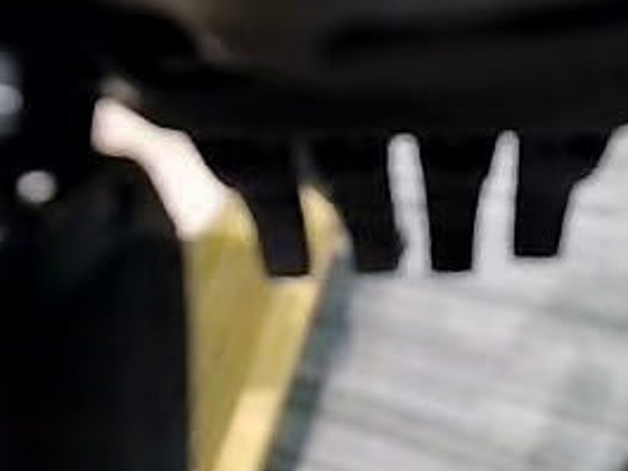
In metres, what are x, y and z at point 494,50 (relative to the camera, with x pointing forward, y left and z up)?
(0.062, -0.016, 0.016)

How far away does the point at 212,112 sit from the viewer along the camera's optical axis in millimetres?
75

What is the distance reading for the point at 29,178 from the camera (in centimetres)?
8.7

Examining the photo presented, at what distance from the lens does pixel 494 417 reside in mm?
585

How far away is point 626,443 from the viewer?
0.522 meters

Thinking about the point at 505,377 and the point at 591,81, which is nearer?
the point at 591,81

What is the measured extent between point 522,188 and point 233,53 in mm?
74

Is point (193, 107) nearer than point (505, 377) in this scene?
Yes

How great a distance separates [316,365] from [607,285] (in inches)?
11.28

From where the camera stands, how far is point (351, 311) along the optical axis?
2.265 feet

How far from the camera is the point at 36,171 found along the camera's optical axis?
8.7cm

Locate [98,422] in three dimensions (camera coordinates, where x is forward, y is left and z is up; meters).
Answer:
(0.082, 0.023, -0.021)

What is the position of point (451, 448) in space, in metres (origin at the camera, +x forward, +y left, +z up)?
(0.597, -0.117, -0.185)

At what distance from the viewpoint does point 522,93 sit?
0.068 metres

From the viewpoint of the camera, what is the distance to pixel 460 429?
598mm

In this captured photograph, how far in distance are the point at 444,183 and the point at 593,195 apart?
20.93 inches

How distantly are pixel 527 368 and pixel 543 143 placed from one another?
0.516 metres

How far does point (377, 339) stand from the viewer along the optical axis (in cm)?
66.6

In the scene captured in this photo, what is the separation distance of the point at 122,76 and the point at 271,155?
1.46 inches
